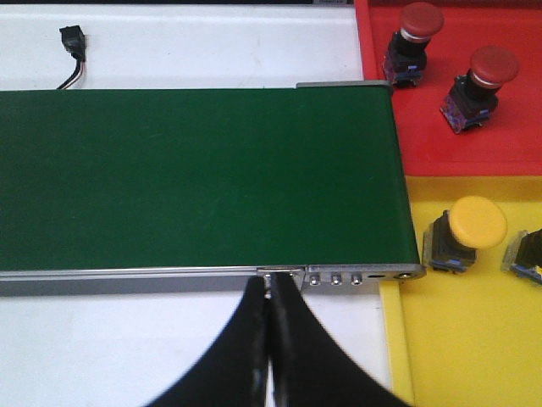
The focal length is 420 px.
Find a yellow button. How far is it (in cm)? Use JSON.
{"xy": [477, 220], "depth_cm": 28.1}
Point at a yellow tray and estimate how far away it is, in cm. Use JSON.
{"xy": [466, 347], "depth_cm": 31.7}
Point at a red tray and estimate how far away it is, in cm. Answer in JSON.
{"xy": [505, 147], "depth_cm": 38.9}
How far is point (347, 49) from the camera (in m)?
0.45
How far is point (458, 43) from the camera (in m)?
0.44
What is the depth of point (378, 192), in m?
0.30
